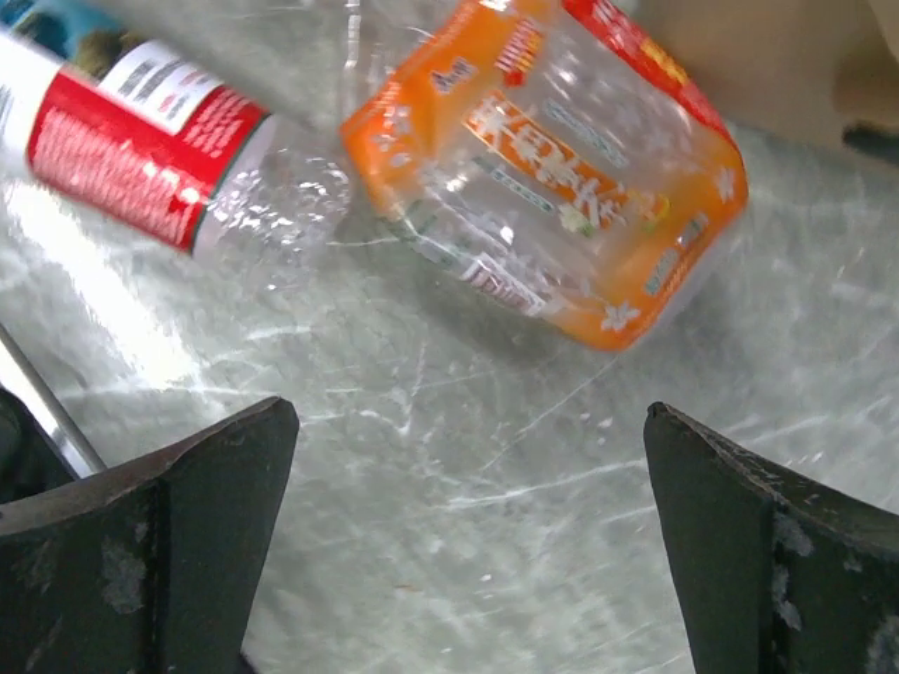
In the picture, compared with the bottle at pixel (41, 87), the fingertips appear lower.
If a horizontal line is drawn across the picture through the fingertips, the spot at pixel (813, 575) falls below it.
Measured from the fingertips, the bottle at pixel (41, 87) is 16 cm away.
